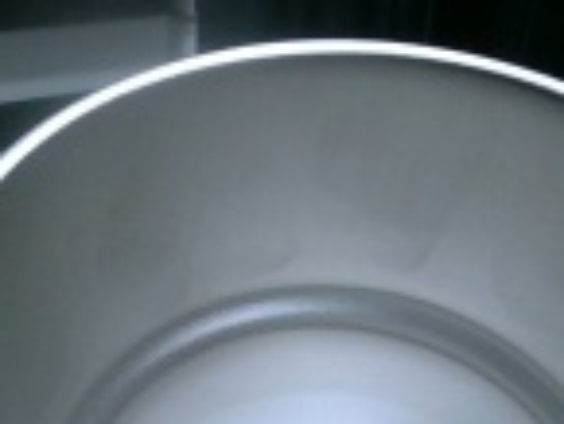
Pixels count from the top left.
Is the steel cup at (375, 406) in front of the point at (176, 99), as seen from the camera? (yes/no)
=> No
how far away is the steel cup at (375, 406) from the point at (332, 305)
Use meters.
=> 0.018 m
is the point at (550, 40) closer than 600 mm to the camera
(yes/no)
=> No
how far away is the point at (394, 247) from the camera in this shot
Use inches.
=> 4.2 in
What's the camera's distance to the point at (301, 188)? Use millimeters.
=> 101 mm
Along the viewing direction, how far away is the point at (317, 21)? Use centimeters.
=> 251.2 cm
